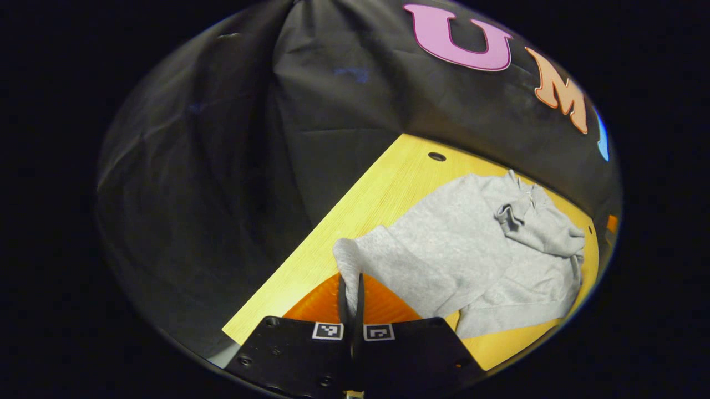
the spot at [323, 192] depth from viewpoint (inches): 28.1
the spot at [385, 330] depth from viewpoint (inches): 2.5
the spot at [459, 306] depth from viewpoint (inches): 5.8
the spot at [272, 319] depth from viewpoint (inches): 2.5
